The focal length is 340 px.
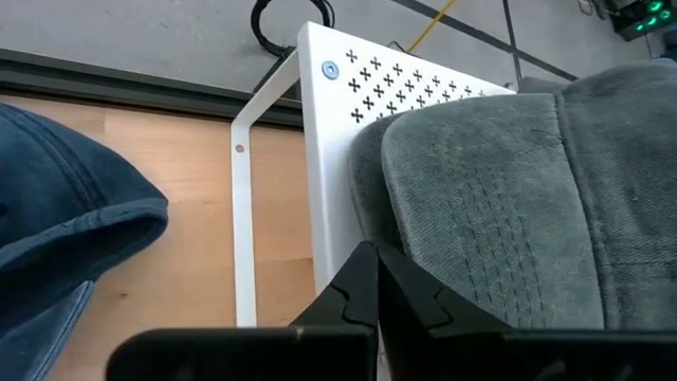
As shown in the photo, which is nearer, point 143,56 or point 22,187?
point 22,187

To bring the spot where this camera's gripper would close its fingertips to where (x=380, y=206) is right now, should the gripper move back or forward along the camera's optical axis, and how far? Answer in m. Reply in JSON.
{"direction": "forward", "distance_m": 0.034}

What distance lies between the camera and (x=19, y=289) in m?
0.167

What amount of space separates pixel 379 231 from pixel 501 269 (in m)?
0.050

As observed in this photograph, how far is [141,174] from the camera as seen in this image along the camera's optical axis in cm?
23.5

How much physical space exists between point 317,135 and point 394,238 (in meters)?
0.057

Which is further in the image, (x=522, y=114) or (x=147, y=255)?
(x=147, y=255)

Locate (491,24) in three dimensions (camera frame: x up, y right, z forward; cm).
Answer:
(113.3, 100.4, 227.2)

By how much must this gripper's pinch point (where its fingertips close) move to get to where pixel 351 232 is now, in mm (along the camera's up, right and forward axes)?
(2, -5, 44)

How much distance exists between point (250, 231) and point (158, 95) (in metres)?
0.117

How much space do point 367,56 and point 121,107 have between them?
0.574 ft

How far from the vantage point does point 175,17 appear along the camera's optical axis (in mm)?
1086

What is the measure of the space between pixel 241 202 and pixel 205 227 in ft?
0.108

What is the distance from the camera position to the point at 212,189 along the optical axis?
0.849 ft

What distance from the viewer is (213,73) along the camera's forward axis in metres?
1.123

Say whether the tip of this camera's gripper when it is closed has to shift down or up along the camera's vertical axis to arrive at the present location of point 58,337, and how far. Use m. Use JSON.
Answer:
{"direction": "down", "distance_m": 0.048}

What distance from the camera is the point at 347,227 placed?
0.153 metres

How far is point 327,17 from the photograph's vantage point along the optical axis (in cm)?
121.2

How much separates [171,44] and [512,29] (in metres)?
2.311

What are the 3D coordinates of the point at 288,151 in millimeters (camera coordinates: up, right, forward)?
(37, -47, 302)

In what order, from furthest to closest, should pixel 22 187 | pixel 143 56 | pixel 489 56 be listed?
1. pixel 489 56
2. pixel 143 56
3. pixel 22 187

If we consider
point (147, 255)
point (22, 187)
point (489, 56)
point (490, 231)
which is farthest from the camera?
point (489, 56)

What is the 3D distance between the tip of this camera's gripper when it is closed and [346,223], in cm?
4.5

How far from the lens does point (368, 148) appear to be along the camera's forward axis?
0.150 meters

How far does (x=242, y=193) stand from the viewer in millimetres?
271

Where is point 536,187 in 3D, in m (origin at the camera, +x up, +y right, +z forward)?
(0.003, 0.084, 0.146)
